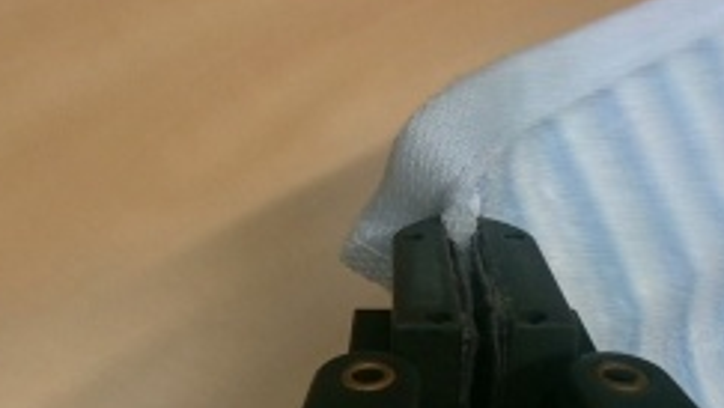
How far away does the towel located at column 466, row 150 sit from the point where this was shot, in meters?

Depth: 0.143 m.

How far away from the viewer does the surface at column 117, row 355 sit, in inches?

Roughly 8.4 in.

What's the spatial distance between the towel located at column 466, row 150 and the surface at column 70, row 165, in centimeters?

Close to 16.9 cm.

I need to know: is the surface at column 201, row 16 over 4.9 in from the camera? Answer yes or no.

Yes

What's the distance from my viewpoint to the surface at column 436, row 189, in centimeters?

About 13.6 cm.

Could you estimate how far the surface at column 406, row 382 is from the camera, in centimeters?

7.3 cm.

